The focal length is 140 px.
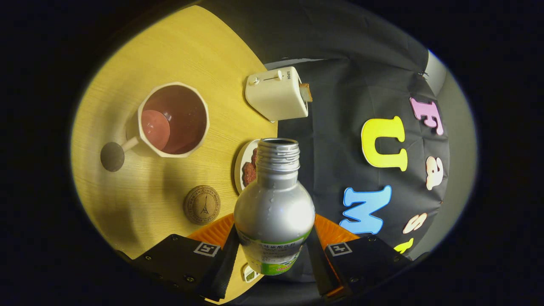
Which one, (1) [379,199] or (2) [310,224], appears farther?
(1) [379,199]

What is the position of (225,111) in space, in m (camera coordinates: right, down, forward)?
(-0.131, -0.141, 0.329)

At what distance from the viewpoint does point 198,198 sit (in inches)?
9.18

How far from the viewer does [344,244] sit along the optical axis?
0.231 feet

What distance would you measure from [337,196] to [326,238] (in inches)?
24.00

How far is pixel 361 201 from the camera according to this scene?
576 mm

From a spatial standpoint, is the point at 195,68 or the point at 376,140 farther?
the point at 376,140

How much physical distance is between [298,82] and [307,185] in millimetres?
526

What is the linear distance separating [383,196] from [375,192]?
0.064 meters

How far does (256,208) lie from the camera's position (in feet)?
0.289

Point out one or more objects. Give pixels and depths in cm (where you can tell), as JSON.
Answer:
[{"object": "bottle", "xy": [274, 204], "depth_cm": 8.7}, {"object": "cream toaster", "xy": [276, 93], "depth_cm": 36.1}, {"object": "small white plate", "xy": [242, 163], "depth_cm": 37.2}, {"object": "cup", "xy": [173, 120]}, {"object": "coaster", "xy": [202, 204], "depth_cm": 23.8}, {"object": "dark round knob", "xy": [112, 156]}]

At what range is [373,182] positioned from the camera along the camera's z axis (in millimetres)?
563

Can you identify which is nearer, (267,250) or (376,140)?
(267,250)

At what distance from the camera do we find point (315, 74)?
678 mm

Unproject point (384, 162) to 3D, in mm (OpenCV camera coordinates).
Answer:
(552, 23, 546)

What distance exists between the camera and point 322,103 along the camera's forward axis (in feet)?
2.173

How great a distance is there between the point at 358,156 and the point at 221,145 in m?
0.609

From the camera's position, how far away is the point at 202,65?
23.3cm
